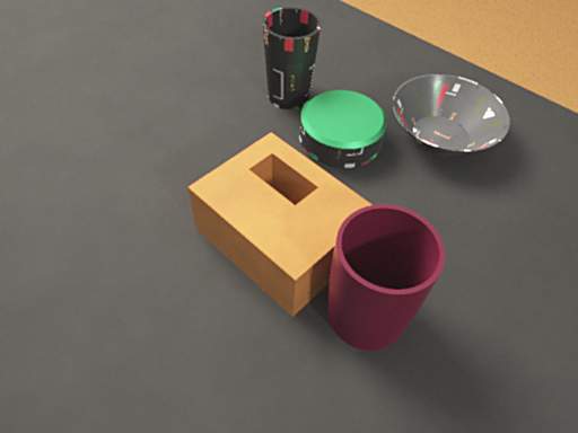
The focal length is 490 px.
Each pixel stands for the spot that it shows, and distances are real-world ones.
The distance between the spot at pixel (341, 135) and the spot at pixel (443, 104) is 5.7in.
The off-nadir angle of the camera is 38°.
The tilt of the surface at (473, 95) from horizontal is 53°.
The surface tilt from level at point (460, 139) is 0°.
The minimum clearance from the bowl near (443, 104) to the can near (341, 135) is 0.4in.
